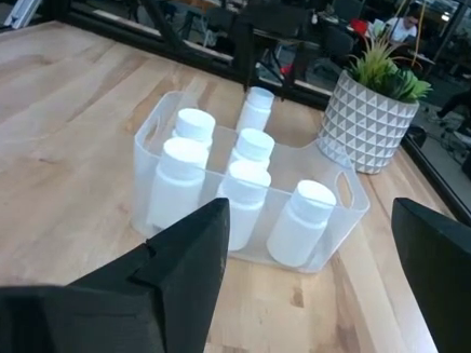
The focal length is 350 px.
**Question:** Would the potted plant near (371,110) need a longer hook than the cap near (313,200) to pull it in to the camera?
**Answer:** yes

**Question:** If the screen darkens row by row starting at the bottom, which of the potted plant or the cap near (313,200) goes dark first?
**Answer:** the cap

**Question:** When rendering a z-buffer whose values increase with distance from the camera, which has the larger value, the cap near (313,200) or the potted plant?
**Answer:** the potted plant

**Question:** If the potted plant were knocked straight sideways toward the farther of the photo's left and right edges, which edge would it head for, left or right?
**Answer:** left

